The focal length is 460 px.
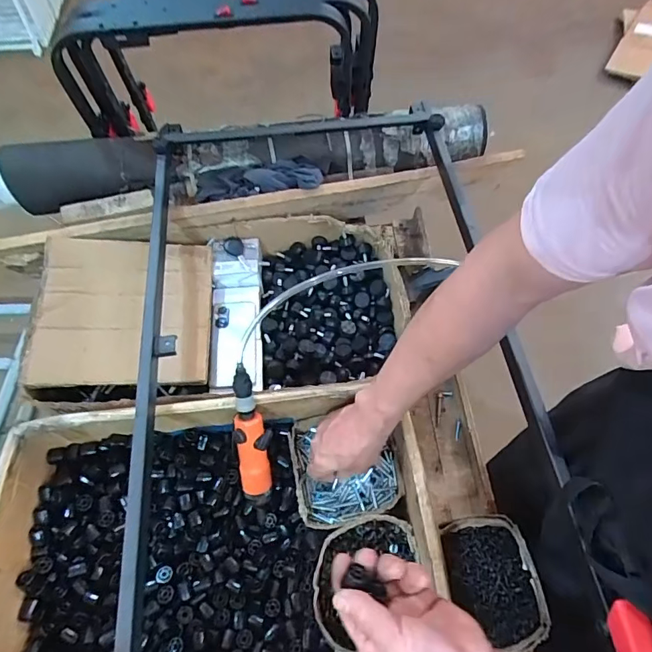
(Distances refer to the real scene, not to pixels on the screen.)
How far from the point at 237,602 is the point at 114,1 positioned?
953 millimetres

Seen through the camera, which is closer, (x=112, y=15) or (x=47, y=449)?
(x=47, y=449)

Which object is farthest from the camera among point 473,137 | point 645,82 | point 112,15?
point 473,137

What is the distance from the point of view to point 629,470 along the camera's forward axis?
1.176ft

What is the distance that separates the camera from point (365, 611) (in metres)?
0.385

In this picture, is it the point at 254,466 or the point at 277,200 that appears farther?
the point at 277,200

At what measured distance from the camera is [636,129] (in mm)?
272

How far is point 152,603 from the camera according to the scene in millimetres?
576

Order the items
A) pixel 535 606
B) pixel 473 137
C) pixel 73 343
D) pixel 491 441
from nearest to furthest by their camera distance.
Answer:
pixel 535 606
pixel 73 343
pixel 473 137
pixel 491 441

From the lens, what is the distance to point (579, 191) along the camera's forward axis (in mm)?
316

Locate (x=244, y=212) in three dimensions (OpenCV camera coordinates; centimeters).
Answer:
(-14.3, -19.9, 81.7)

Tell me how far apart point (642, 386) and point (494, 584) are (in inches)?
16.85

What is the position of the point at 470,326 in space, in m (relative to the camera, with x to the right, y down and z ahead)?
(0.145, 0.000, 0.456)

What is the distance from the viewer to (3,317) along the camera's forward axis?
1.677 meters

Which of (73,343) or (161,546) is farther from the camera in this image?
(73,343)

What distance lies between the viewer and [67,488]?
629 mm

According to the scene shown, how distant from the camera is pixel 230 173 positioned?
85.4 cm

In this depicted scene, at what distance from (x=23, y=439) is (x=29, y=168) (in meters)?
0.540

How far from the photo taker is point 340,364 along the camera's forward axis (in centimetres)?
74.1

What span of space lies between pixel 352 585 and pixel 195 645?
0.297 metres

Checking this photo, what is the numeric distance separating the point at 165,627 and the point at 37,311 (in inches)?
19.52

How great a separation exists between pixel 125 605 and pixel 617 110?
0.588m

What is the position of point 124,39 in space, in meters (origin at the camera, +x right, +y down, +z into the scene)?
(-0.321, -0.457, 0.754)
